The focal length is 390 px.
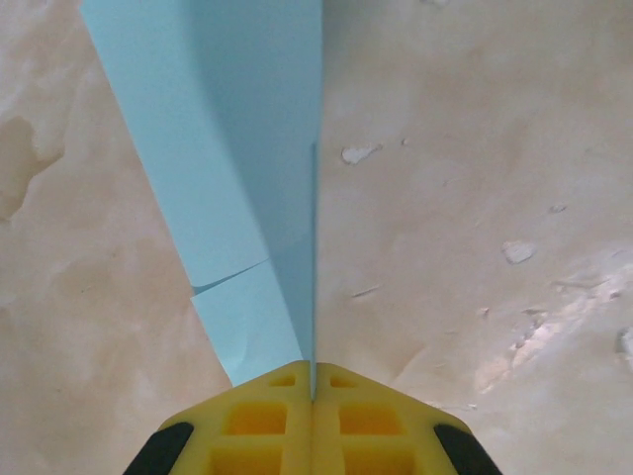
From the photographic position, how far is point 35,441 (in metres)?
0.148

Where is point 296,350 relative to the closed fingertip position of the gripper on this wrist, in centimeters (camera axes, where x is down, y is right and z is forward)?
(0.0, -0.5, 2.9)

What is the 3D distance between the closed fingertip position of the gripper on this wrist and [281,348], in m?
0.031

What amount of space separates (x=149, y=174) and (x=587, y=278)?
0.138 m

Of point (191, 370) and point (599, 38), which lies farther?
point (191, 370)

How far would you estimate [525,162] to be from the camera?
0.358 feet

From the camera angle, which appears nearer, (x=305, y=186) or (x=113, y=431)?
(x=305, y=186)

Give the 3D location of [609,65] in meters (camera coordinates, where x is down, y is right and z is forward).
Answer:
(-0.047, 0.081, 0.104)

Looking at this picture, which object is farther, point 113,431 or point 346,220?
point 113,431

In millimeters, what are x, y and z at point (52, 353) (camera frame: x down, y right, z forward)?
(42, -97, 145)

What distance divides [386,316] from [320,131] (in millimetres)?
60

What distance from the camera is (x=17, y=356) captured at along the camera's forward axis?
0.148m

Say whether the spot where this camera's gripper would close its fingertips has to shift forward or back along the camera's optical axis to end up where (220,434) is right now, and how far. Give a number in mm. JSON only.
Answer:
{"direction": "back", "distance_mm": 31}

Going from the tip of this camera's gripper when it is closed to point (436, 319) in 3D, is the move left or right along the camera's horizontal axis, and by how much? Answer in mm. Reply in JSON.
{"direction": "right", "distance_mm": 37}

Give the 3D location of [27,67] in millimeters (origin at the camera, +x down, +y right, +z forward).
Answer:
(-63, -103, 140)

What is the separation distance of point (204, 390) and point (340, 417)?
0.077 meters

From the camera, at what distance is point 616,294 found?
10.6 cm

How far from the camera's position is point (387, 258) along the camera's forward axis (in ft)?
0.388

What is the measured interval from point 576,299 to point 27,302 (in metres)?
0.186

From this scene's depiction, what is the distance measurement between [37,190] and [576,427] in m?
0.193

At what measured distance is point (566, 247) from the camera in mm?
108

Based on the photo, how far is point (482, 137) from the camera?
0.111m

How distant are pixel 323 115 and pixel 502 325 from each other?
0.082 m

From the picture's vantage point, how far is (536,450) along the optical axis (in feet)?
0.369

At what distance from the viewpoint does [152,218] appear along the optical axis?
13.3 cm
